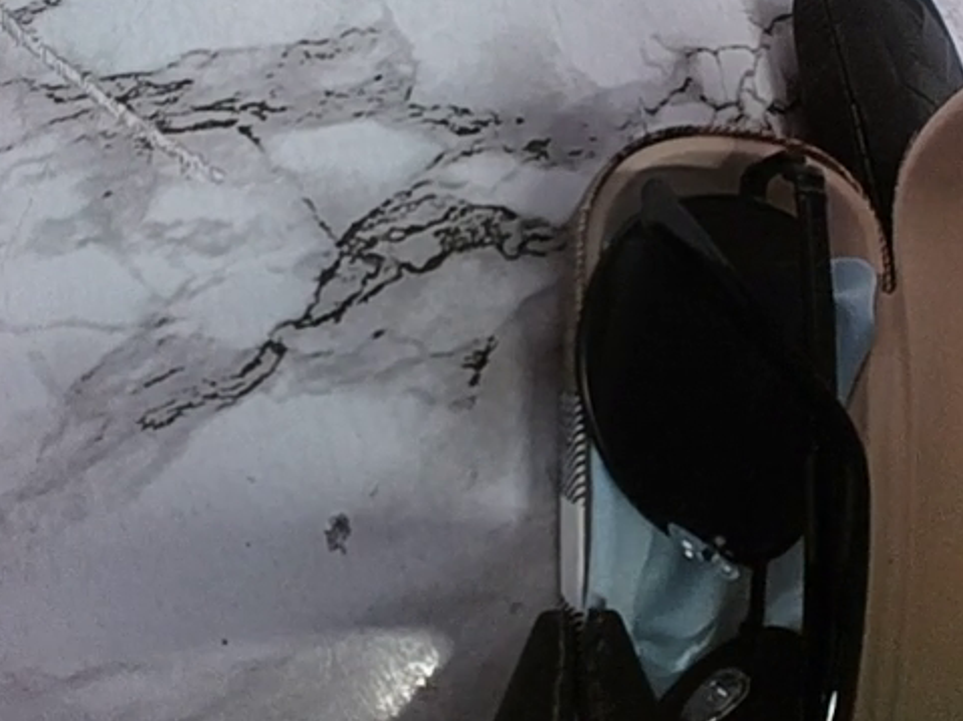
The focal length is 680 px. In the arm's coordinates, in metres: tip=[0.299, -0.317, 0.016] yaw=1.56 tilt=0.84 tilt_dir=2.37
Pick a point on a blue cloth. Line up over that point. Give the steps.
Blue cloth: pixel (678, 607)
Spot straight below the gripper: (546, 622)
Gap right in the picture ≈ 0.013 m
Gap up in the picture ≈ 0.004 m
Picture right, in the arm's axes = (cos(yaw), sin(yaw)) = (cos(1.56), sin(1.56)) = (0.011, 1.000)
Picture up, in the arm's axes = (-sin(yaw), cos(yaw)) = (-1.000, 0.011)
Move = gap right × picture right + gap up × picture up = 0.013 × (0.011, 1.000) + 0.004 × (-1.000, 0.011) = (-0.004, 0.013) m
New position = tip + move = (0.299, -0.317) + (-0.004, 0.013) = (0.295, -0.304) m
Length of the move = √((-0.004)² + 0.013²) = 0.014 m
Already lined up (within 0.02 m)? 0.014 < 0.02, so yes
